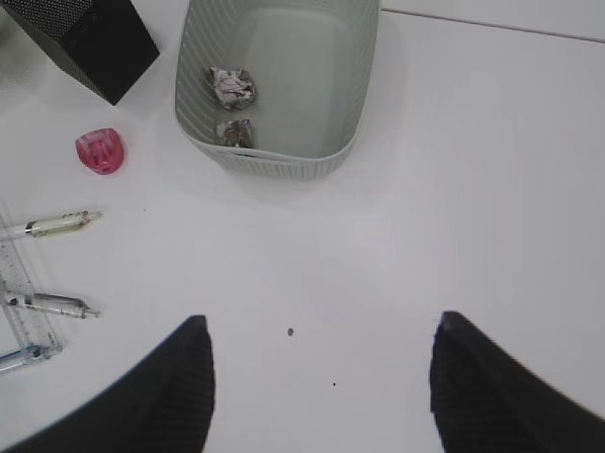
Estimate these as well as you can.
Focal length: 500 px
<question>If the camera rolled a half turn around its lens axis, which side of the image would the pen holder near (97, 39) be on, left or right?</question>
<answer>Right</answer>
<question>If this photo were flipped horizontally, would the pink sharpener near (99, 149) appear on the left or right side of the gripper?</question>
<answer>Right</answer>
